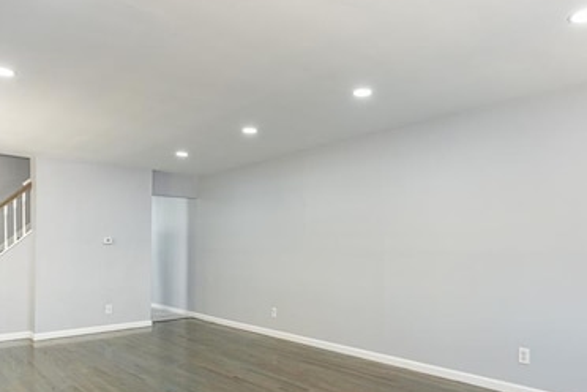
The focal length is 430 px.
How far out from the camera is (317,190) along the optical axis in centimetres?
574

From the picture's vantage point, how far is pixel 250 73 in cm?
336

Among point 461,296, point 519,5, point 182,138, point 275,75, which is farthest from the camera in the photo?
point 182,138

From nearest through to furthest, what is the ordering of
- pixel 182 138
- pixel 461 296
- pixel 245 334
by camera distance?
pixel 461 296 < pixel 182 138 < pixel 245 334

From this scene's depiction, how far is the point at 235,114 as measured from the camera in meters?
4.37

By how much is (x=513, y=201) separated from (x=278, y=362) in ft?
9.75

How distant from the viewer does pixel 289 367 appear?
4532 millimetres

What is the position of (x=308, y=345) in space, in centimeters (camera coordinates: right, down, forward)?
(21, 201, 555)

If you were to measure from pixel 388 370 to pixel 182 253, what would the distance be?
16.8ft

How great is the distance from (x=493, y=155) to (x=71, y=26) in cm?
349

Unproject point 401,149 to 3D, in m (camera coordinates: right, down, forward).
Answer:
(1.20, -0.49, 4.80)

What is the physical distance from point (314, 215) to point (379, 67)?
2.80m

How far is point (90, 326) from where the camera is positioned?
640 centimetres

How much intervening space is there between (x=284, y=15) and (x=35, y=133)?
12.4 ft

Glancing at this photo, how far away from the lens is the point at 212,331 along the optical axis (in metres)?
6.55

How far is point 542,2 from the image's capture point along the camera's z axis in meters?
2.43

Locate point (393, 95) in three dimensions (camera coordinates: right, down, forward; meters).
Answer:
(0.87, -0.84, 3.82)

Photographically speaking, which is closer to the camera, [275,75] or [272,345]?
[275,75]

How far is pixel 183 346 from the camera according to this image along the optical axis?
5504 mm

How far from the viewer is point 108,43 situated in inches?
114

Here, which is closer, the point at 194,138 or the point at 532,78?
the point at 532,78

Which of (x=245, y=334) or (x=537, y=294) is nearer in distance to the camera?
(x=537, y=294)

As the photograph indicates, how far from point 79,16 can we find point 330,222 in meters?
3.66
